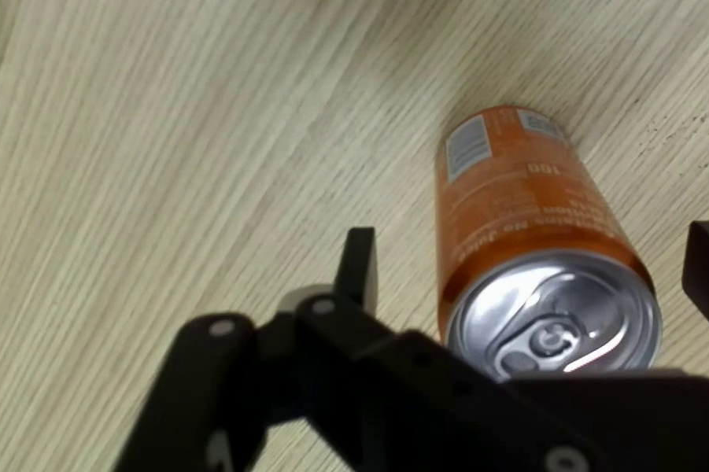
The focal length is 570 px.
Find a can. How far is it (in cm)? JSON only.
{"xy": [548, 309], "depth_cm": 14.3}
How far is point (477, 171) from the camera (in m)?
0.18
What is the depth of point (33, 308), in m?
0.27
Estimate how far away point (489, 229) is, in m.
0.15
